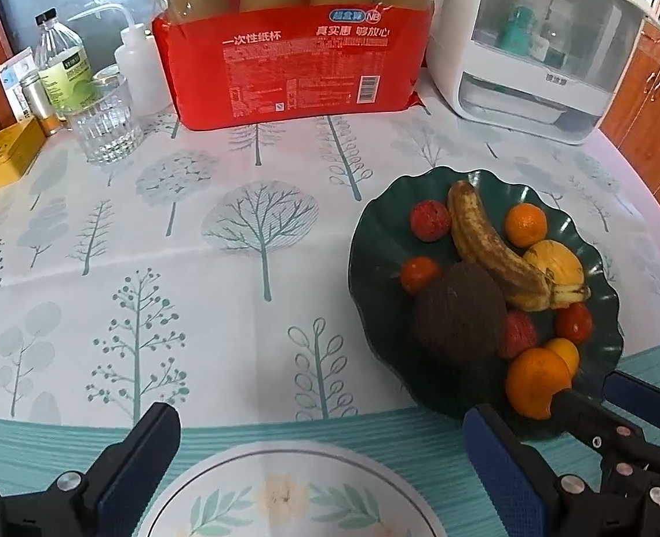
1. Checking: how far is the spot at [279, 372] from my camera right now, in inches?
The depth is 8.9 in.
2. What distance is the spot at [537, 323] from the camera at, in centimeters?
24.5 cm, roughly.
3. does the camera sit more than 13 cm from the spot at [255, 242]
yes
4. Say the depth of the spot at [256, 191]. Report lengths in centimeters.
Depth: 31.9 cm.
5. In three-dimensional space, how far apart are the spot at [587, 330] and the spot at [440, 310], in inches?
approx 5.6 in
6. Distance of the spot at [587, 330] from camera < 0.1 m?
no
